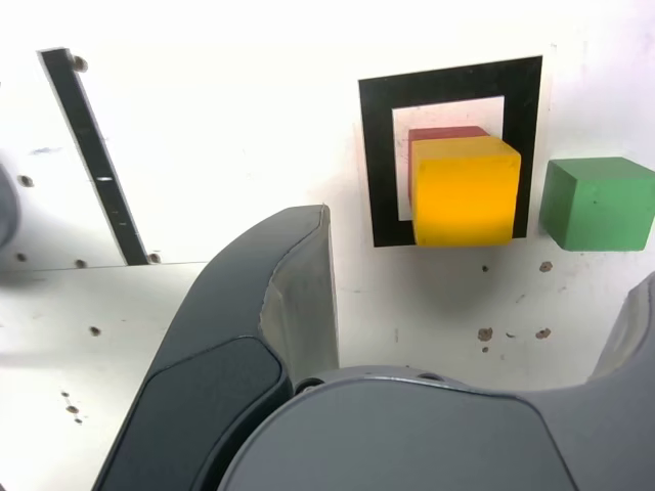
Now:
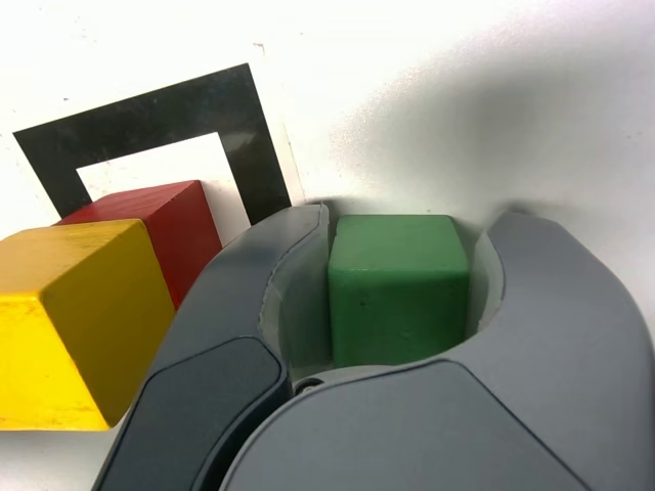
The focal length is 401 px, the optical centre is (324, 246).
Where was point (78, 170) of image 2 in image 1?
[393, 110]
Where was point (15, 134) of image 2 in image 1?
[359, 81]
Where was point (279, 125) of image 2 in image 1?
[547, 97]
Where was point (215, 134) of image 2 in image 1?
[502, 97]
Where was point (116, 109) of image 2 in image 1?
[440, 73]
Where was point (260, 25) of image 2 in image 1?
[560, 33]
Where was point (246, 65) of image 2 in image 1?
[540, 57]
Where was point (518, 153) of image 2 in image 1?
out of view
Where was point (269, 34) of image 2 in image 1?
[563, 39]
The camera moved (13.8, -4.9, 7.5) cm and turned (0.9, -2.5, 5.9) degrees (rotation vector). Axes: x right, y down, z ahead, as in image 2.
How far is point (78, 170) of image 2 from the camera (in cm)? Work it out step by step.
Same point in image 1: (393, 110)
Lens distortion: small
Corrected for the turn = (393, 110) rotated by (-0.9, 2.5, -5.9) degrees = (397, 109)
Parallax in x = 397 − 78 = 319 px
Pixels from centre = 397 − 324 = 73 px
Depth = (focal length × move right − pixels from centre × move ahead) ÷ parallax = (401 × 13.8 − 73 × 7.5) ÷ 319 = (5533.8 − 547.5) ÷ 319 = 4986.3 ÷ 319 = 15.6 cm
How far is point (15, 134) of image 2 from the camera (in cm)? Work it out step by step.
Same point in image 1: (359, 81)
Lens distortion: small
Corrected for the turn = (359, 81) rotated by (-0.9, 2.5, -5.9) degrees = (360, 84)
Parallax in x = 360 − 15 = 345 px
Pixels from centre = 360 − 324 = 36 px
Depth = (focal length × move right − pixels from centre × move ahead) ÷ parallax = (401 × 13.8 − 36 × 7.5) ÷ 345 = (5533.8 − 270) ÷ 345 = 5263.8 ÷ 345 = 15.3 cm
